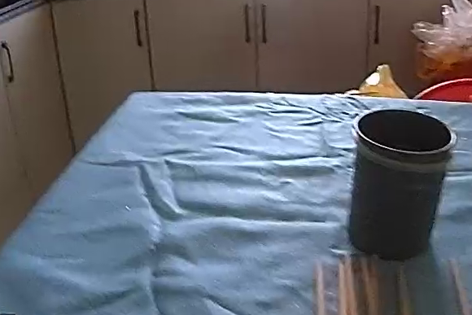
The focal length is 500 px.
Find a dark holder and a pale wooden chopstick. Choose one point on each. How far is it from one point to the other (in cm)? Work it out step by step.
Dark holder: pixel (386, 213), depth ≈ 37.6 cm
Pale wooden chopstick: pixel (404, 301), depth ≈ 34.7 cm
Difference across the image ≈ 6.4 cm
Depth difference = 37.6 - 34.7 = 2.9 cm
Straight-line distance = √(difference across the image² + depth difference²) = √(6.4² + 2.9²) = 7.0 cm
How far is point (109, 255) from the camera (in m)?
0.402
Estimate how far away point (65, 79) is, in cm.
174.3
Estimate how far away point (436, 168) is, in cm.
35.4
